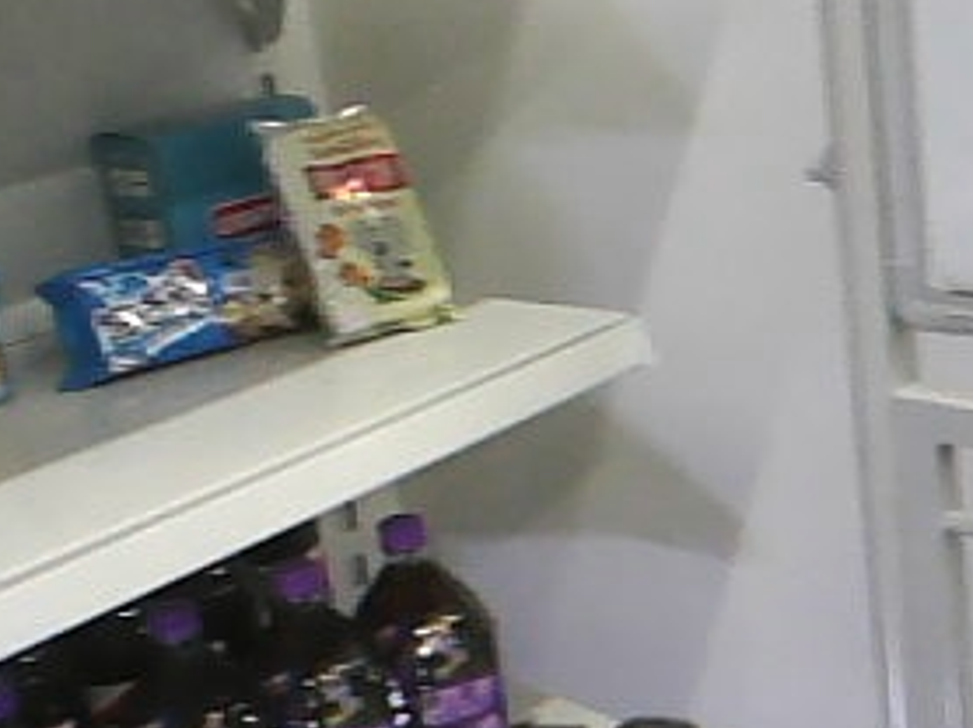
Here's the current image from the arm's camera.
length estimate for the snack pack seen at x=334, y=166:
15.6 cm
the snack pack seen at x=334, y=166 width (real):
9.1 cm
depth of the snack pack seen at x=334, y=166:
116.3 cm
